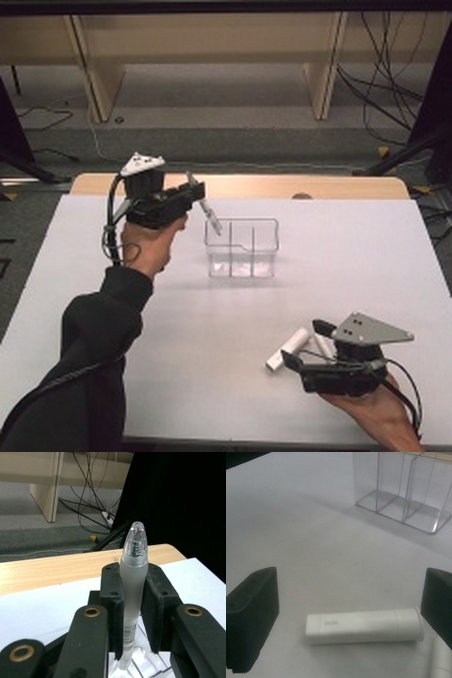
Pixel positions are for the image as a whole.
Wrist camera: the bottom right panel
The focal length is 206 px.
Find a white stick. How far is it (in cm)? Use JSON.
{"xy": [362, 625], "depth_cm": 15.4}
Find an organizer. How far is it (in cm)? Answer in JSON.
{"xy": [414, 484], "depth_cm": 22.3}
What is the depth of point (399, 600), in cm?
19.2
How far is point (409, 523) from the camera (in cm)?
26.1
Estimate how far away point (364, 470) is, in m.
0.26
